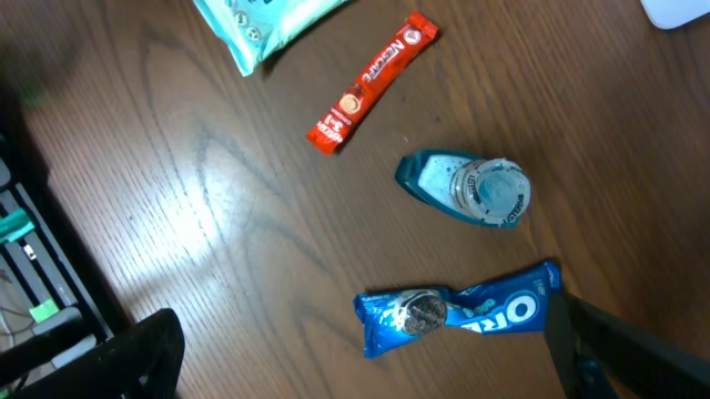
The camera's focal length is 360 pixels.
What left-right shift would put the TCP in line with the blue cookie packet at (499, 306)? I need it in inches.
5.0 inches right.

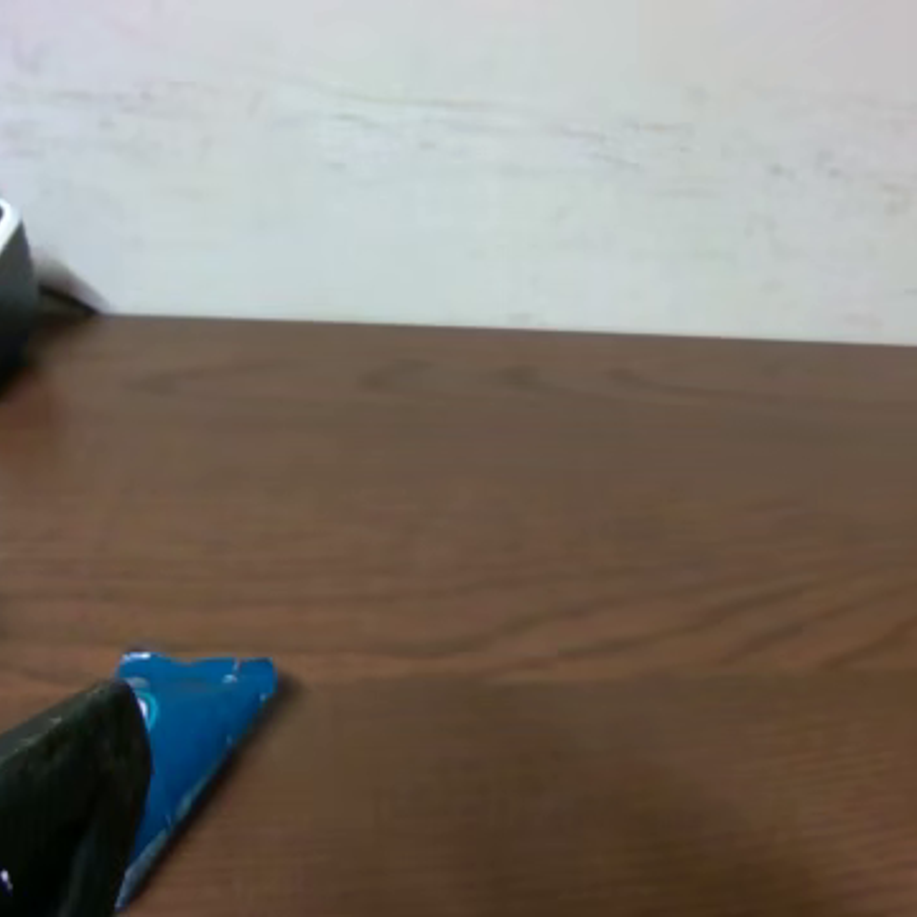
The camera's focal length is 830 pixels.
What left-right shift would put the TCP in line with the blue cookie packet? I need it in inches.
4.4 inches left.

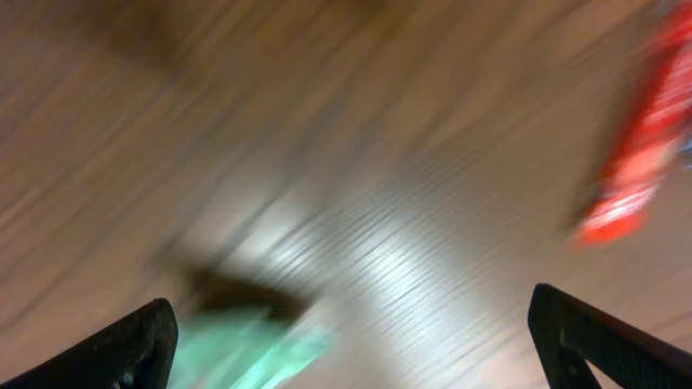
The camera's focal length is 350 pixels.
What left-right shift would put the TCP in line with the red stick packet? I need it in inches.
6.5 inches right.

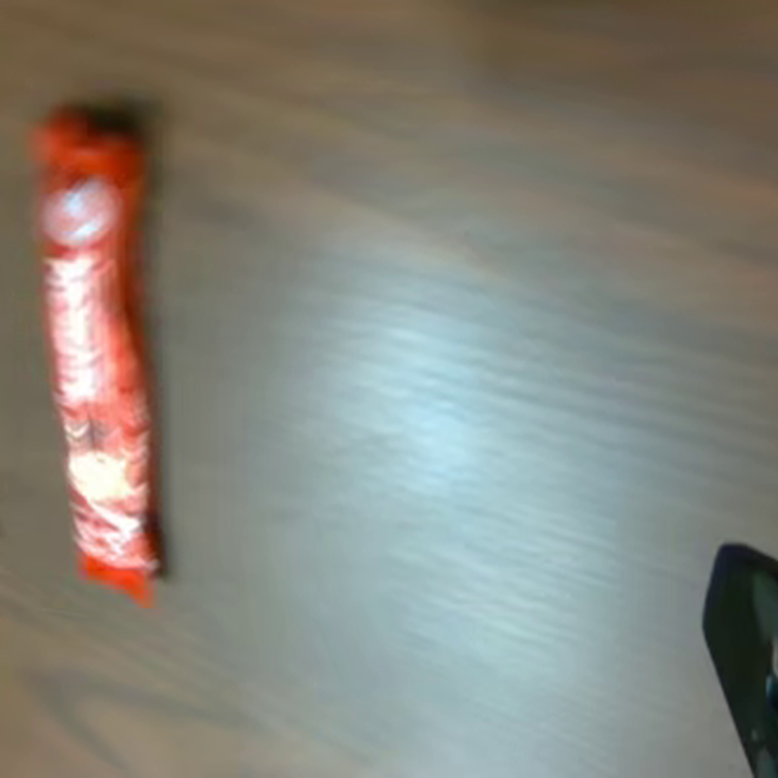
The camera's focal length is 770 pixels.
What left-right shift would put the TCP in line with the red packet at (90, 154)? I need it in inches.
2.2 inches left.

